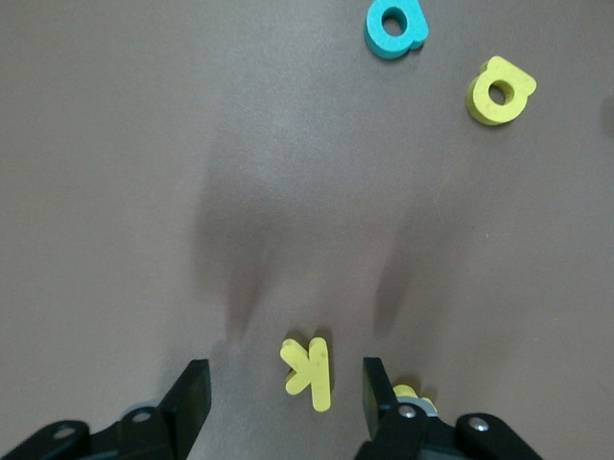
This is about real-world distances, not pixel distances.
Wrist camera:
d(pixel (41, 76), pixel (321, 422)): 0.21m
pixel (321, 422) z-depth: 0.18m
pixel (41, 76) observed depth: 0.17m
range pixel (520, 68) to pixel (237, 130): 0.13m
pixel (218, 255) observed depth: 0.17m
